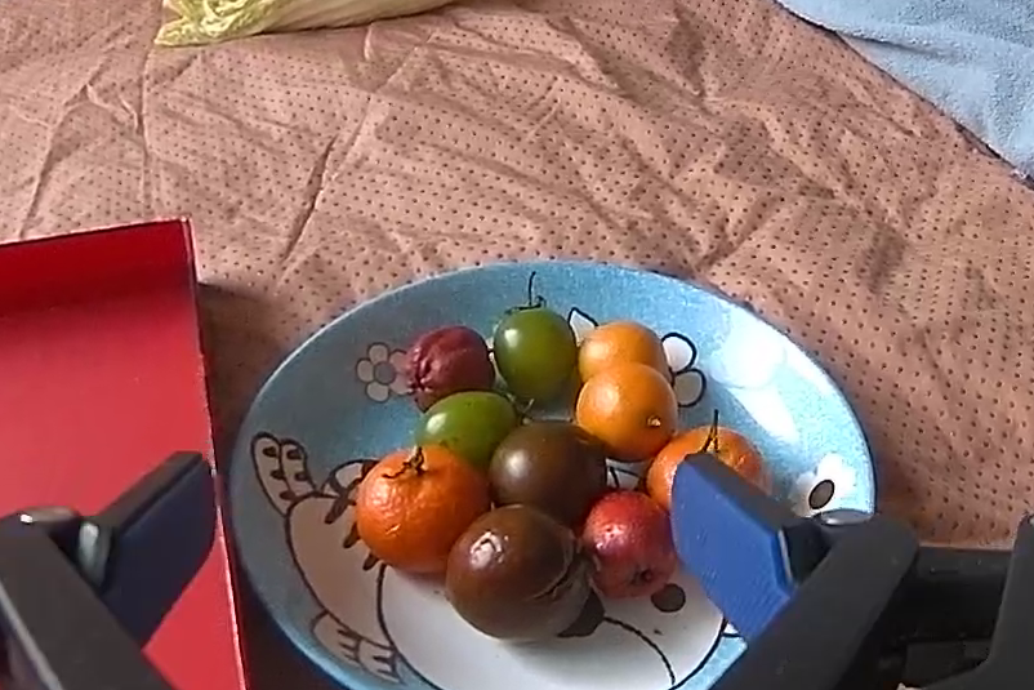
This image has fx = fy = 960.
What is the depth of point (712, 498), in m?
0.124
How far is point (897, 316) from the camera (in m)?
0.353
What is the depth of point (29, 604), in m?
0.078
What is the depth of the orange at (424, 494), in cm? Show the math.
True span ≈ 3.9 cm
Edges: (380, 559), (452, 453)
Apparent span = √((452 − 380)² + (559 − 453)²) = 128 px
Depth = focal length × true span ÷ apparent span = 960 × 3.9 ÷ 128 = 29.2 cm
